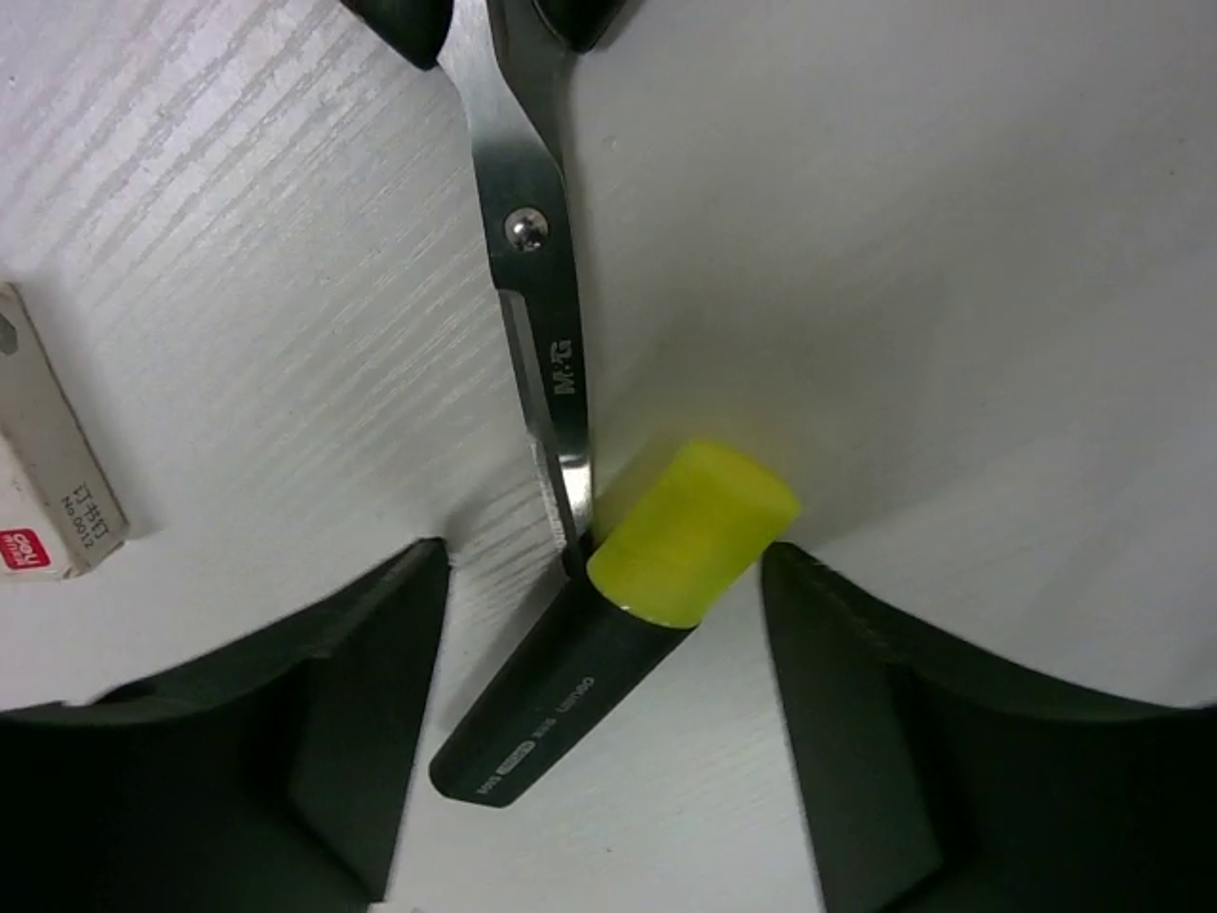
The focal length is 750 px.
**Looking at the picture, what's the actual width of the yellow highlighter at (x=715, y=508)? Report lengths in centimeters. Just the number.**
2.3

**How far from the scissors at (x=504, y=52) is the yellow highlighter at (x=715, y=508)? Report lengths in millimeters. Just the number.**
79

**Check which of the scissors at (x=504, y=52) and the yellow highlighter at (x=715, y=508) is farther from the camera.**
yellow highlighter

